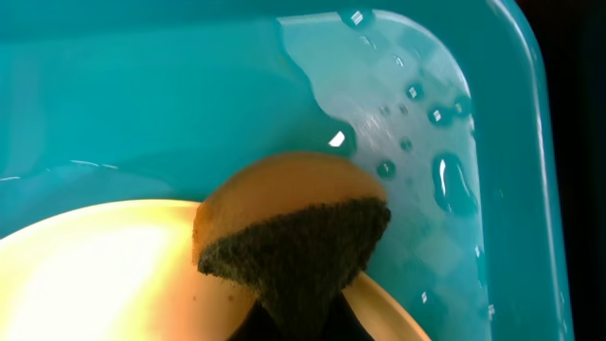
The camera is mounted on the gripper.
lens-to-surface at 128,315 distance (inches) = 4
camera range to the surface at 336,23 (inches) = 4
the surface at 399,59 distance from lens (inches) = 4
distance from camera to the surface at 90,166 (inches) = 4
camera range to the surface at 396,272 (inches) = 4
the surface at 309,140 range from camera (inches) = 4
